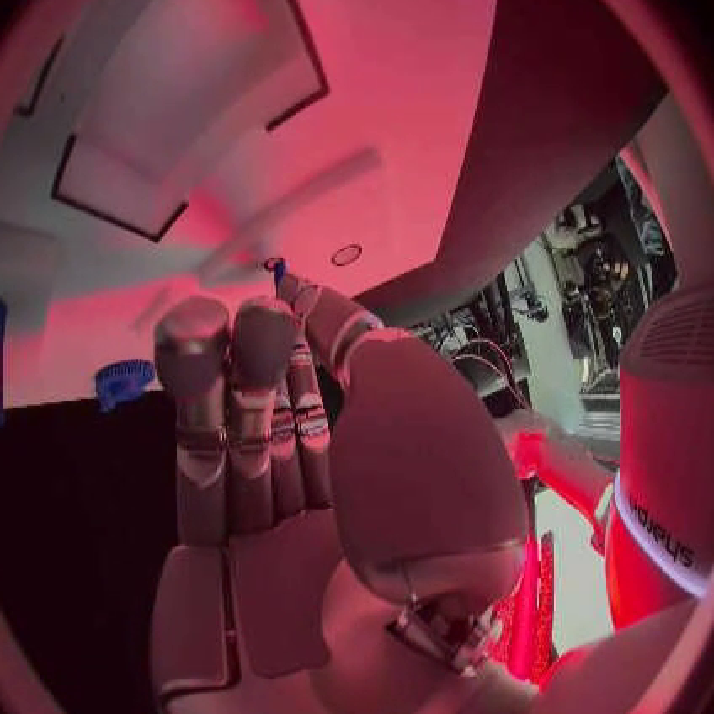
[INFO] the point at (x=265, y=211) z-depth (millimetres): 92
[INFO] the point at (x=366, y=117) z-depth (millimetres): 71
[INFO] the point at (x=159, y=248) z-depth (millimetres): 76
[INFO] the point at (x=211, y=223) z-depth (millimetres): 83
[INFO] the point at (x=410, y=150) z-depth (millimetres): 94
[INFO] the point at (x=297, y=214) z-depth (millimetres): 102
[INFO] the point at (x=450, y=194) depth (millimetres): 138
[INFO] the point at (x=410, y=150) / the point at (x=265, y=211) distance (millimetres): 73
